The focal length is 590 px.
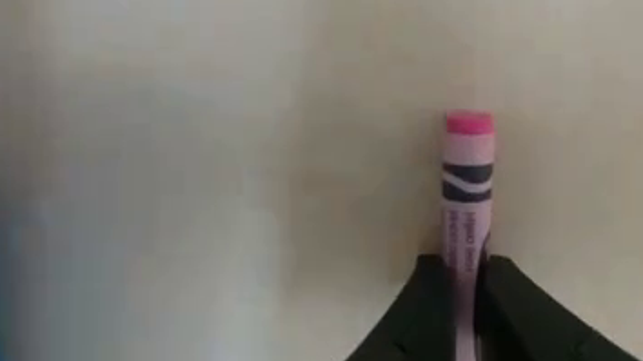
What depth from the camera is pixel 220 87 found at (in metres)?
0.10

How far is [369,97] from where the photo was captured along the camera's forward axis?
0.329 ft

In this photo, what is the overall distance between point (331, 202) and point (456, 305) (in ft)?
0.09

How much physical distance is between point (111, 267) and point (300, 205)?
3.6 cm

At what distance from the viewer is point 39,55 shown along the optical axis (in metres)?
0.10

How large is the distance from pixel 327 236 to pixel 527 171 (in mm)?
38

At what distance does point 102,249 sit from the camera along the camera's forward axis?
112 mm

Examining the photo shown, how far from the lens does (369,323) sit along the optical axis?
112 mm

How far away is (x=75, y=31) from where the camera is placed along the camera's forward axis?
0.10m

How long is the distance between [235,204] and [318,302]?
0.078ft

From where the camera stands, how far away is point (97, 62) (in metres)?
0.10

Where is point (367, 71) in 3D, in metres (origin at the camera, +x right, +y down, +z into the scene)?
(0.008, -0.018, 0.099)

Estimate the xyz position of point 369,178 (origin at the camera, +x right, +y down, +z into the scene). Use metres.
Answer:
(0.009, 0.000, 0.104)

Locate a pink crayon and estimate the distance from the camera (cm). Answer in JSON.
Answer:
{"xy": [465, 202], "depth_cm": 9.8}

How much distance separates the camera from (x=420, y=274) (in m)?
0.10
